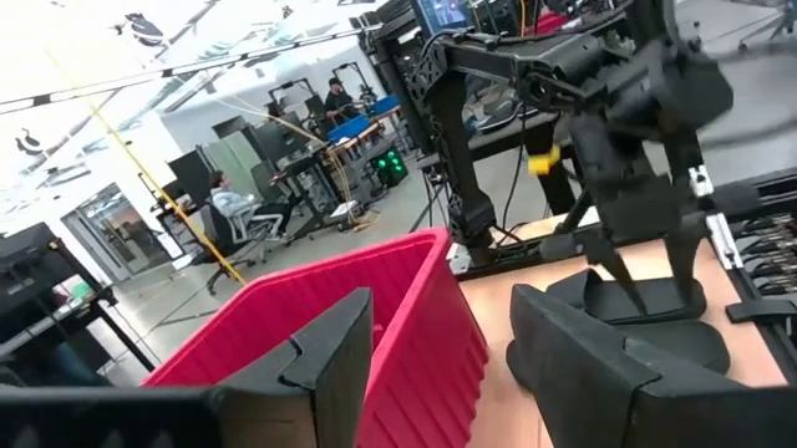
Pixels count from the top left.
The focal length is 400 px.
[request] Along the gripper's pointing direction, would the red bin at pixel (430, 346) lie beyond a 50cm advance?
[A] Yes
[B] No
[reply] B
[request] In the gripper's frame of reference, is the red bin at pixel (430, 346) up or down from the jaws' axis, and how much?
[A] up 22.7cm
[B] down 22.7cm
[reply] B
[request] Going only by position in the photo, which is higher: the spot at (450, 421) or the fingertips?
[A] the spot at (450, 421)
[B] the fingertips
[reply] B
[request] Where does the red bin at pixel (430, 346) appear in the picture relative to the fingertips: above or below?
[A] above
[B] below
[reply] B
